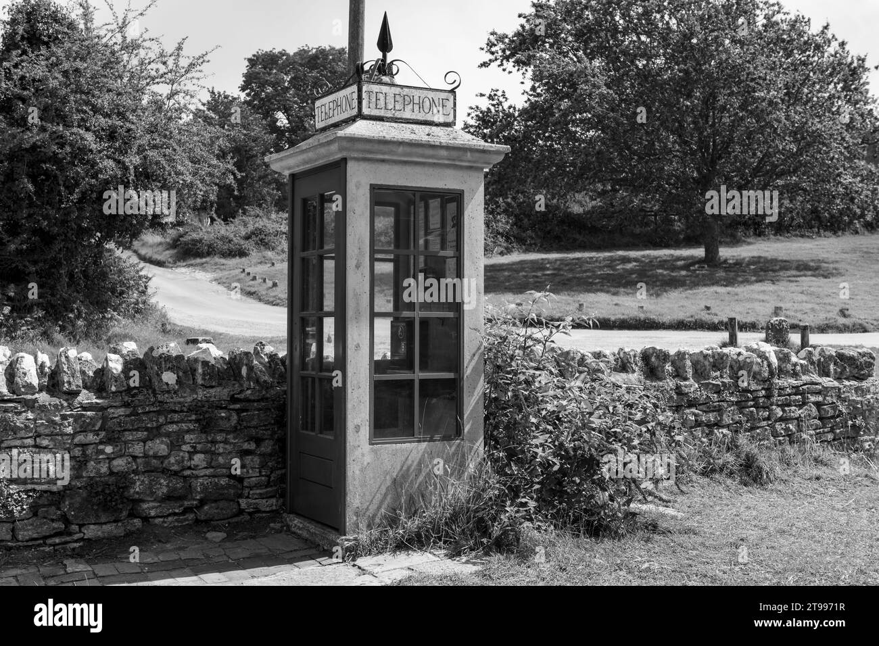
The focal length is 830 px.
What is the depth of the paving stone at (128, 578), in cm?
525.0
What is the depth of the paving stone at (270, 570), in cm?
543.0
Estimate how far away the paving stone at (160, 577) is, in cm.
528.9
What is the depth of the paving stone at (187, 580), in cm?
521.1
